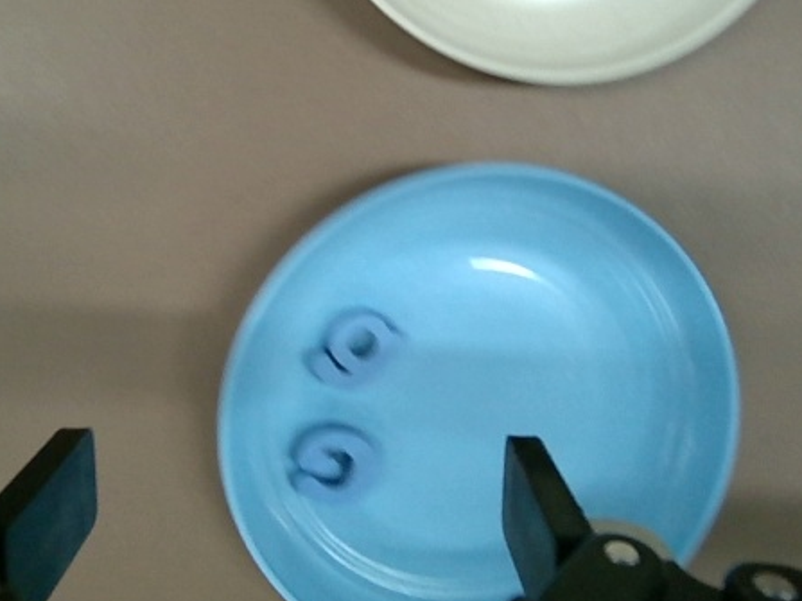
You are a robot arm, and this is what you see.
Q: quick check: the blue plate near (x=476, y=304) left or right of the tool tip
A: Right, judging by the image.
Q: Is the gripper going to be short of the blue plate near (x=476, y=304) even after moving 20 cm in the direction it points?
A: nope
